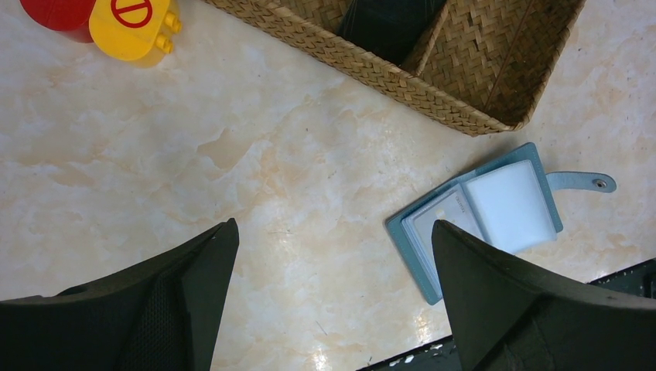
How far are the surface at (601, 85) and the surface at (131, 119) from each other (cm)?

approx. 44.6 cm

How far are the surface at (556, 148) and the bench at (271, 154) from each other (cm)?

approx. 29.3 cm

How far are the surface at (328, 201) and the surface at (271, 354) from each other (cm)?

approx. 15.4 cm

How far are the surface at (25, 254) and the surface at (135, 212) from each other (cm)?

approx. 8.4 cm

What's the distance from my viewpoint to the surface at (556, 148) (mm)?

approx. 345 mm

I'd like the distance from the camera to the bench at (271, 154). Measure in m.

approx. 0.280 m

